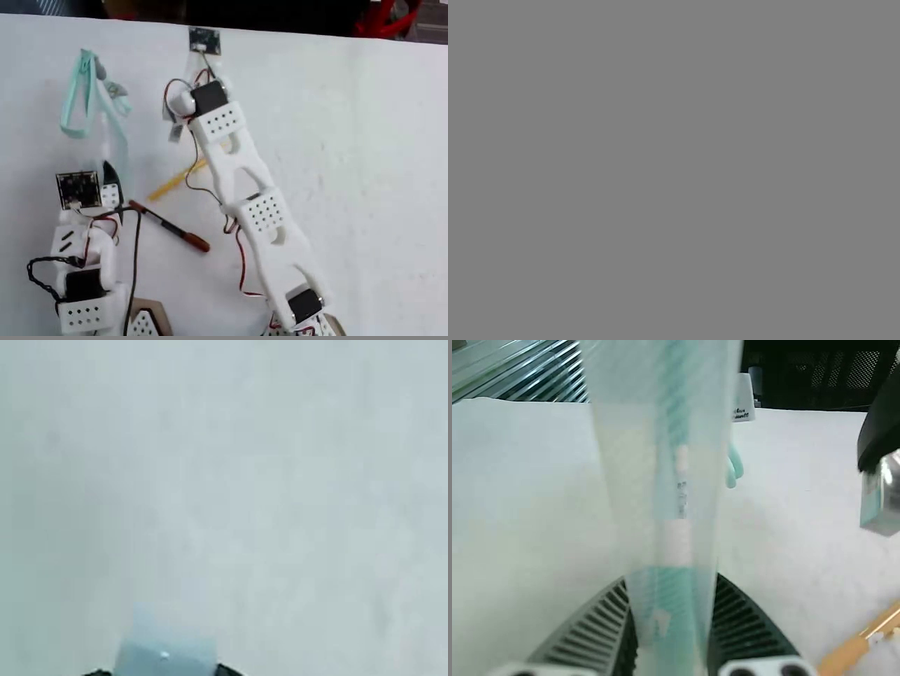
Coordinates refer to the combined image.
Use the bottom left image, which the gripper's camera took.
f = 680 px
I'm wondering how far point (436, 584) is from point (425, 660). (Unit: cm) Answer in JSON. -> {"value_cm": 2.3}
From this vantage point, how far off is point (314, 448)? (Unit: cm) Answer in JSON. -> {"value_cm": 21.5}
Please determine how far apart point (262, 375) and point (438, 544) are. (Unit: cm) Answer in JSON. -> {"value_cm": 7.4}
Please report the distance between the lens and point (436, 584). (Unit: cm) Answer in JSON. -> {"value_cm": 20.5}
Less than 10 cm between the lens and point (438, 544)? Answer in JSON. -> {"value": false}
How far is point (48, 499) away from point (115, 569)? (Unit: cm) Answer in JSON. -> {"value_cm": 3.3}
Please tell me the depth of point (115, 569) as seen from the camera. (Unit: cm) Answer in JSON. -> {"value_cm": 22.2}
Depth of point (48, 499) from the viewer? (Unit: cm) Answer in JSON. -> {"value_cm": 22.7}
